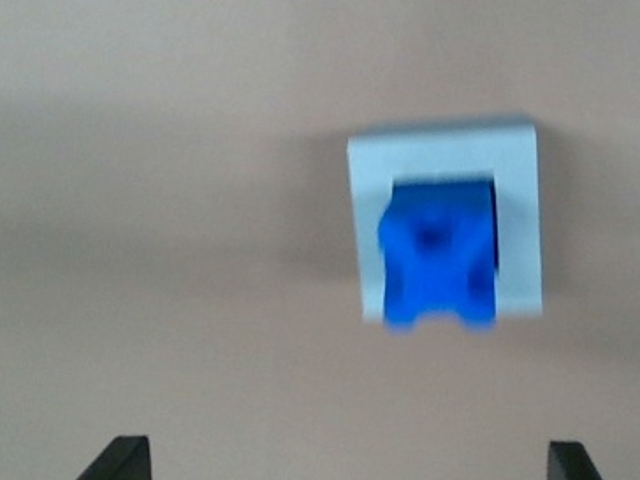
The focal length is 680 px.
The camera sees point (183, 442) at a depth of 48.9 cm.
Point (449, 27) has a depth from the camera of 37.8 cm.
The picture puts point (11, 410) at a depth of 51.0 cm.
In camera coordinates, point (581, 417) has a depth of 42.4 cm.
